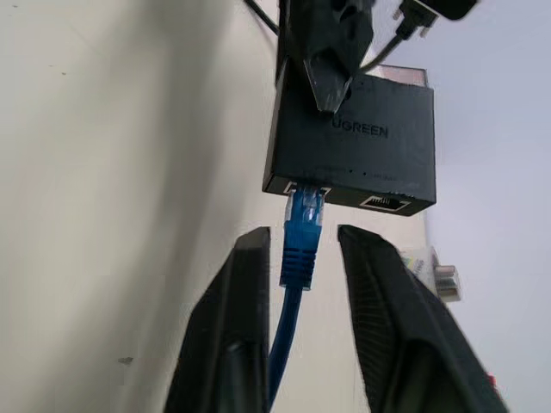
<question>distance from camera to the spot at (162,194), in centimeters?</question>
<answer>~15.8 centimeters</answer>
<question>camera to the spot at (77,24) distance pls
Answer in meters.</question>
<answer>~0.139 meters</answer>
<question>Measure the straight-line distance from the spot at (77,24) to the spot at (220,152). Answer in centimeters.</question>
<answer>~9.2 centimeters</answer>
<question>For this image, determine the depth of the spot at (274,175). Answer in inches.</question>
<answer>~4.1 inches</answer>
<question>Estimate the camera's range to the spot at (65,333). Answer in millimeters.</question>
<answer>~108 millimeters</answer>
